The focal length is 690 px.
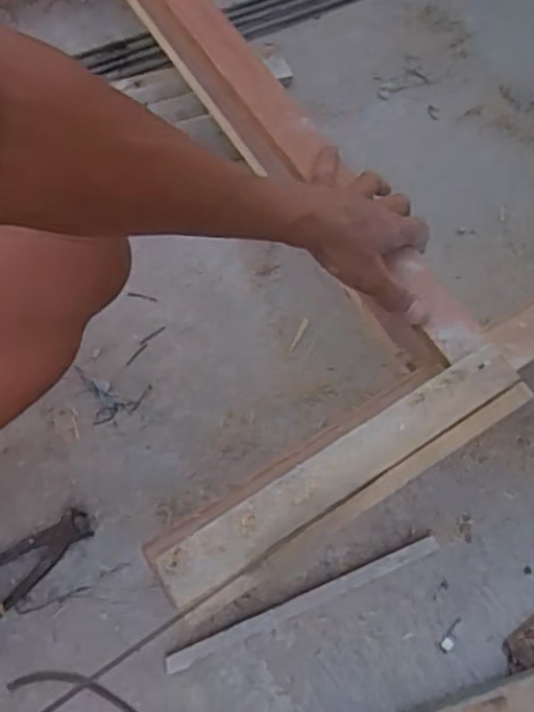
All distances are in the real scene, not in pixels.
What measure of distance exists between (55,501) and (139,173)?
1.472ft

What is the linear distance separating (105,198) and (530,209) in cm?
71.6

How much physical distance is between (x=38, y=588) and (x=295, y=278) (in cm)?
44.4

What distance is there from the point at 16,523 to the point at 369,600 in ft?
1.199

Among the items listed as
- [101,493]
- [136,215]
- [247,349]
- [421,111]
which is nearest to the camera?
[136,215]

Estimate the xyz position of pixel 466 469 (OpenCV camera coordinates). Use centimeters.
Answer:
(21.7, 12.3, 77.6)

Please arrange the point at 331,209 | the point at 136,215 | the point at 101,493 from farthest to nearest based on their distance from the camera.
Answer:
the point at 101,493 → the point at 331,209 → the point at 136,215

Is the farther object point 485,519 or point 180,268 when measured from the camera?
point 180,268

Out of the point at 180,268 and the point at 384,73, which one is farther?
the point at 384,73

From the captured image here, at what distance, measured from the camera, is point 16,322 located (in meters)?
0.486

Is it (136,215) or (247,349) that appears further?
(247,349)

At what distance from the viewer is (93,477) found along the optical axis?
728 millimetres

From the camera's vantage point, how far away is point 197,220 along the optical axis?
0.421 meters

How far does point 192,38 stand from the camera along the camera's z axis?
0.623 metres

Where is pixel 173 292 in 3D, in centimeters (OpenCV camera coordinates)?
(-11.4, -7.7, 82.6)

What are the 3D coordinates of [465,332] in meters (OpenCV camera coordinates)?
(0.156, -0.020, 0.557)

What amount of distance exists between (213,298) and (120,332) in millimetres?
118

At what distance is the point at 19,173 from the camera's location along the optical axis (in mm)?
316

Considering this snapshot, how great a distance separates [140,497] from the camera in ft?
2.375

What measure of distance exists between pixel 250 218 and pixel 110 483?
395mm

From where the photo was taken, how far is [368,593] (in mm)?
715

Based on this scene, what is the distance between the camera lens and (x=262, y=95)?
2.031 feet

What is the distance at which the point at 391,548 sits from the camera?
0.728 m
